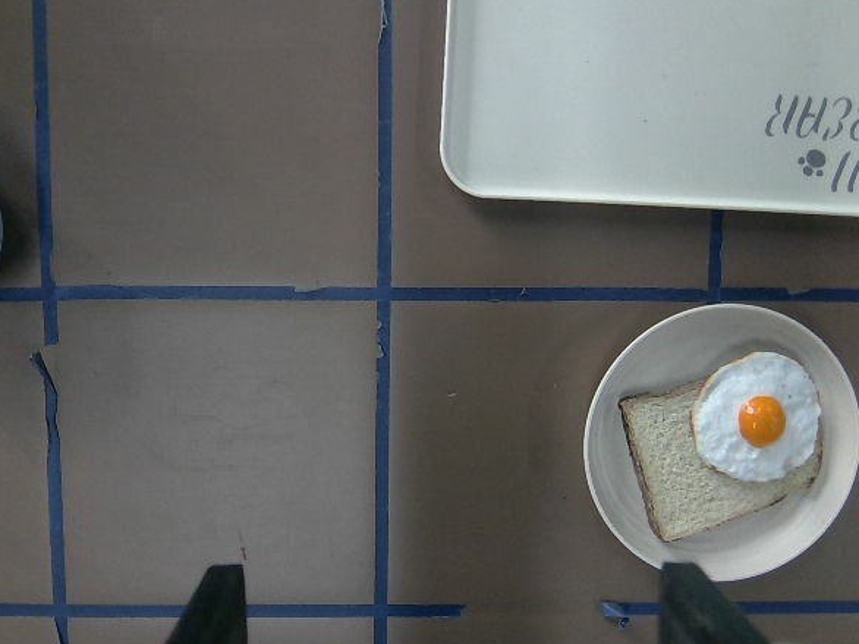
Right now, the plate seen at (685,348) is 386 mm from the gripper tips.
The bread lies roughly 389 mm from the fingertips.
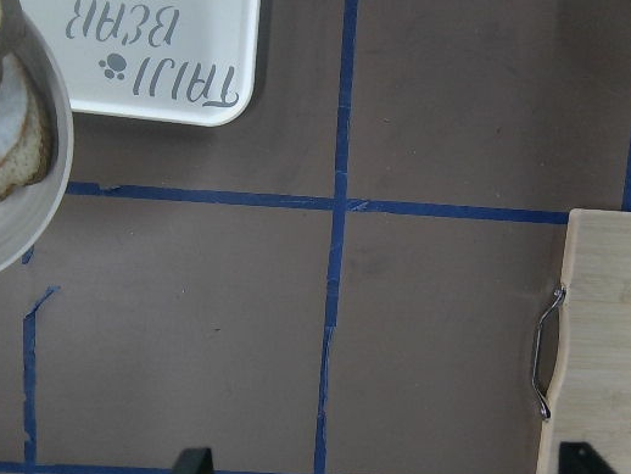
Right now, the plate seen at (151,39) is 383 mm from the gripper tips.
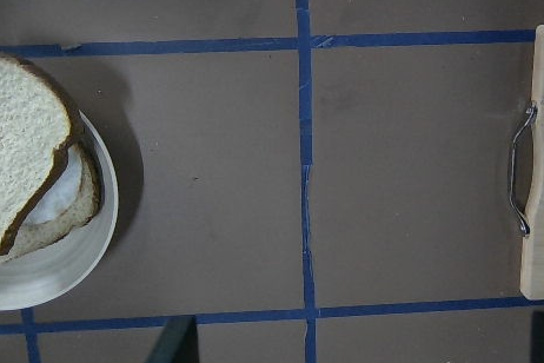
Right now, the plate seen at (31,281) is 392 mm from the gripper tips.
